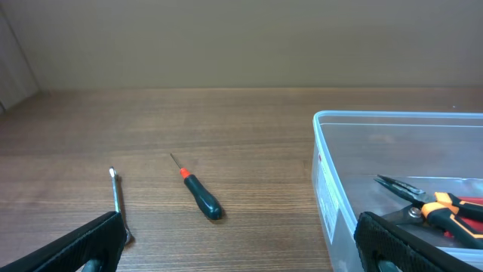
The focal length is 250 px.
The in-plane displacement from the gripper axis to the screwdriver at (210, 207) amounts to 4cm to the left and 13cm down.
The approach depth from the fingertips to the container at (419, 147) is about 21cm.
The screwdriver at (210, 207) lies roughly 20cm from the fingertips.
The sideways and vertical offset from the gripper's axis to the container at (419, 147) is 23cm to the right and 8cm down.
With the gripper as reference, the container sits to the right.
